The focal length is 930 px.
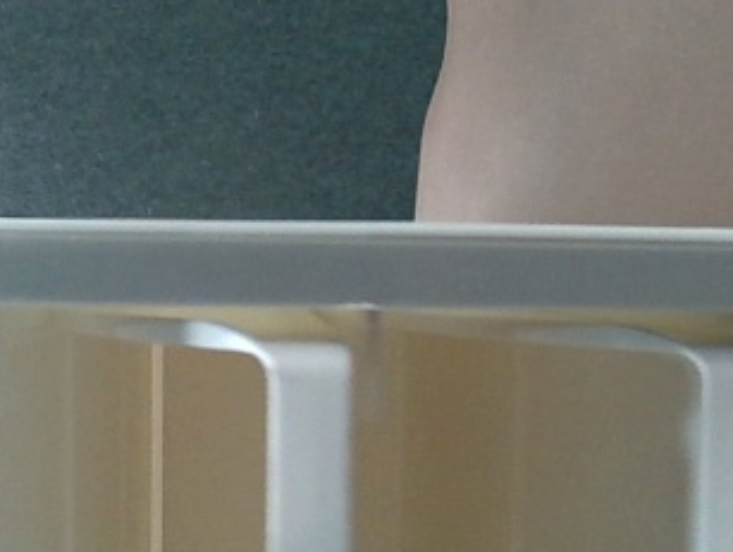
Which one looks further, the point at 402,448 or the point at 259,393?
the point at 402,448

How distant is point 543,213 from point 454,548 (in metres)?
0.123

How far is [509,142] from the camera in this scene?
386mm

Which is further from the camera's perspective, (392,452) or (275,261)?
(392,452)

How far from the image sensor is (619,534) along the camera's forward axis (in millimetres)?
225

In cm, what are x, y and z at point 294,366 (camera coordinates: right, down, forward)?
(-1.1, 1.3, 13.6)

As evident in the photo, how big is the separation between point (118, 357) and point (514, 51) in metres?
0.219

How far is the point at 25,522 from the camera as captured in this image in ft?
0.560

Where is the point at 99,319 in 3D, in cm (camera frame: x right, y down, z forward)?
(-4.6, 0.7, 15.6)

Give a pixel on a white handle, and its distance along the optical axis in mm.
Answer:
(309, 536), 136 mm

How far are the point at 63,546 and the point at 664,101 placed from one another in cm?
18.4

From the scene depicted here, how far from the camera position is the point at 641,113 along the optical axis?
26.1cm

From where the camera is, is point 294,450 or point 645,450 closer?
point 294,450

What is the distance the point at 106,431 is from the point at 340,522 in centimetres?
11.5

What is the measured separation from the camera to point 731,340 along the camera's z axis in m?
0.155

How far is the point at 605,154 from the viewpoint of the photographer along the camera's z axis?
0.286m

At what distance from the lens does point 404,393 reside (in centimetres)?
29.5

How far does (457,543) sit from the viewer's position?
0.972 ft
